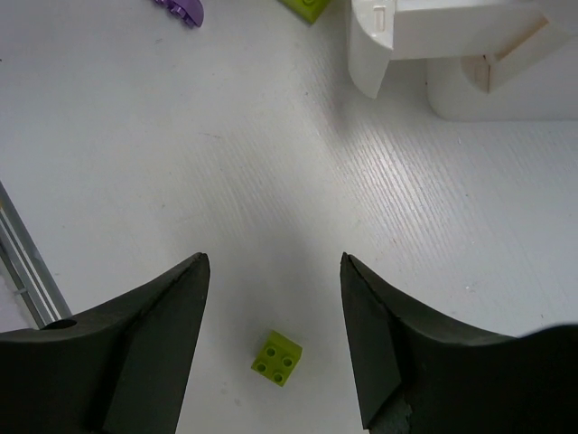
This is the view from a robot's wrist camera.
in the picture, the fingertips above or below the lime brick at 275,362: above
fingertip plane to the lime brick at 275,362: 0.5 in
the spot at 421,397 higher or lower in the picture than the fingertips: lower
